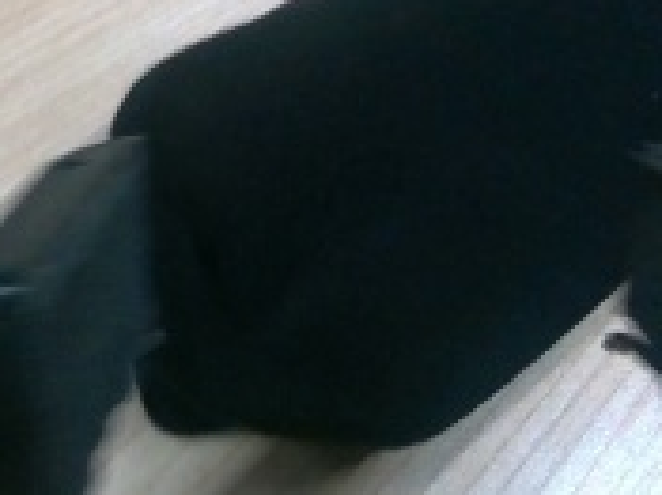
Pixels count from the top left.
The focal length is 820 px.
For this image, determine the depth of the spot at pixel (557, 85). Reply in plain English. Answer: I'd estimate 0.173 m.
For this image, determine the depth of the spot at pixel (372, 224). Reply in plain English. Answer: I'd estimate 0.154 m.
For this image, determine the depth of the spot at pixel (588, 126). Reply in plain English. Answer: I'd estimate 0.171 m.
For this image, determine the depth of the spot at pixel (508, 493). Reply in plain English. Answer: I'd estimate 0.145 m.
